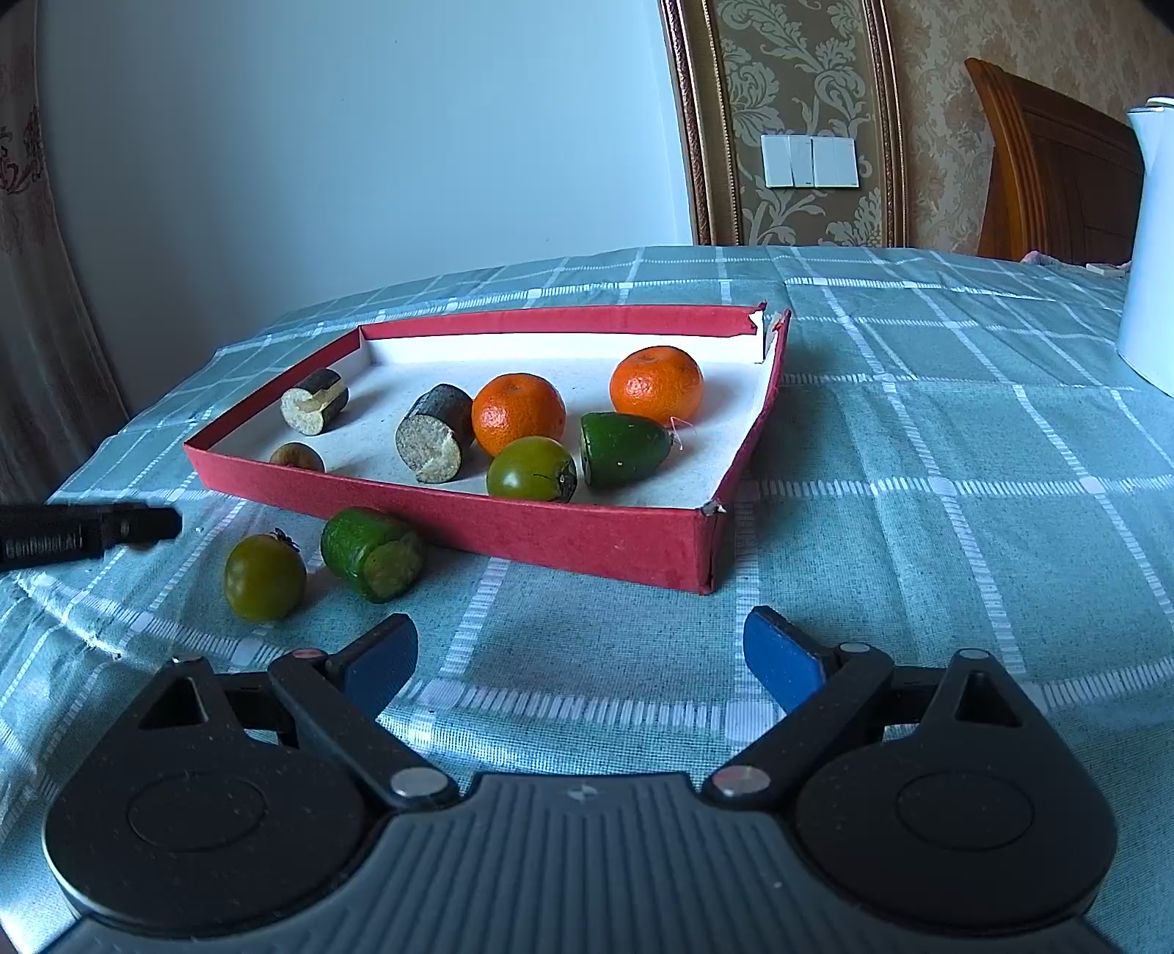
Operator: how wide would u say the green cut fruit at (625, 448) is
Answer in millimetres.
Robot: approx. 37 millimetres
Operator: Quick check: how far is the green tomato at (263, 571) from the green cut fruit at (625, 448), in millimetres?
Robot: approx. 151 millimetres
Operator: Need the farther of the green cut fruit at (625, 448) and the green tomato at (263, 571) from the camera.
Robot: the green cut fruit
